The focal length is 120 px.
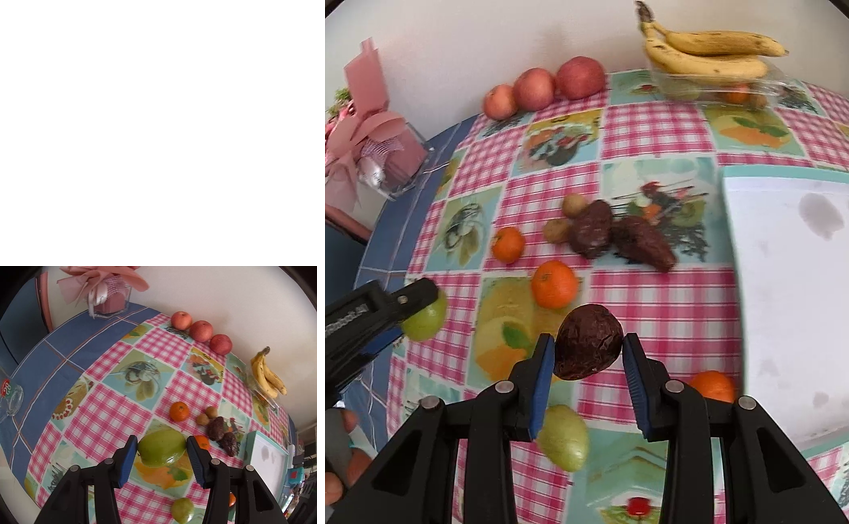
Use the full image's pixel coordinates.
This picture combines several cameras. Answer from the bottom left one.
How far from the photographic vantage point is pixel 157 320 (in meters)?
0.345

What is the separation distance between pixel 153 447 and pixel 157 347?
25.7cm

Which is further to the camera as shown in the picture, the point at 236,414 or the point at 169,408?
the point at 236,414

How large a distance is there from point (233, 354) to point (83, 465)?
55.0cm

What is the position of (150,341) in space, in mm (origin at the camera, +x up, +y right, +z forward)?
(164, -27, 283)

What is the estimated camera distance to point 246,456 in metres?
0.216

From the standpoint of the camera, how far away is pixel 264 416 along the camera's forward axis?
0.293 metres

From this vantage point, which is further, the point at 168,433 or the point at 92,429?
the point at 92,429

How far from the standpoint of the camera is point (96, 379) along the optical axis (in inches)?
8.38

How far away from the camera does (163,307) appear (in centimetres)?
36.2

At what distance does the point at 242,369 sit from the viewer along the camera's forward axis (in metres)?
0.363

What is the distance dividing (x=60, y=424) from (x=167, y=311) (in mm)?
497

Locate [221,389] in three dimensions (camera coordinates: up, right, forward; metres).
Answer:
(0.040, 0.154, 0.278)

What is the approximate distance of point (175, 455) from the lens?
10.2cm

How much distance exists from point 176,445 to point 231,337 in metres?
0.448

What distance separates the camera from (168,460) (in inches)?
3.92

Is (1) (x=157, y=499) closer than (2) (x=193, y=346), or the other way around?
(1) (x=157, y=499)
